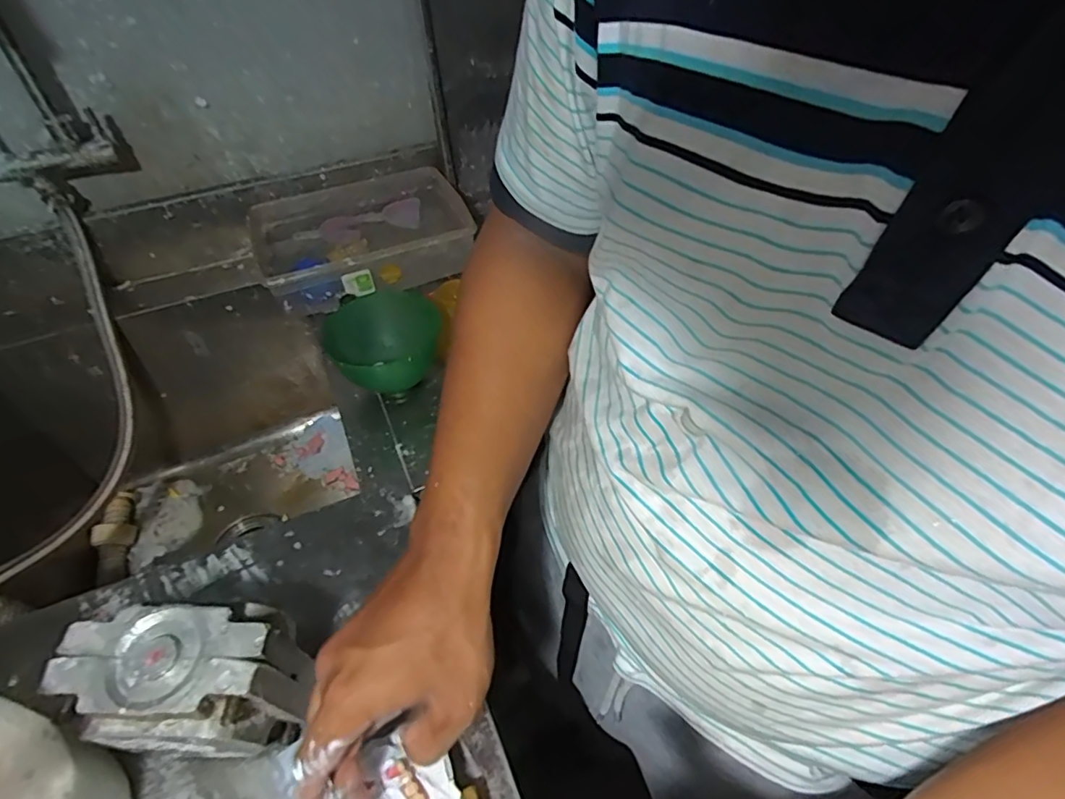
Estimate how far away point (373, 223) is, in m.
0.748
